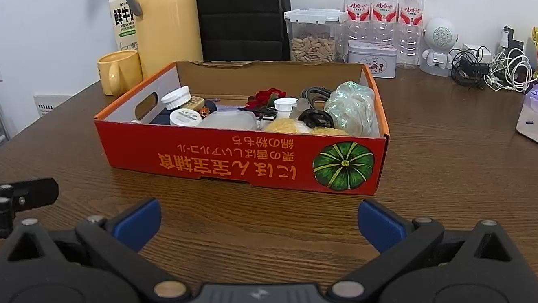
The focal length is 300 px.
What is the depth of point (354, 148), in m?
0.27
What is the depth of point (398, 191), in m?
0.30
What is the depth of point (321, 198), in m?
0.30
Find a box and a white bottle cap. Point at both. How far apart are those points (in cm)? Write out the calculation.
Box: at (256, 157), depth ≈ 29.6 cm
White bottle cap: at (179, 96), depth ≈ 38.4 cm
Gap in the image plane ≈ 12.3 cm
Depth gap = 38.4 - 29.6 = 8.8 cm
Distance = √(gap in the image plane² + depth gap²) = √(12.3² + 8.8²) = 15.1 cm
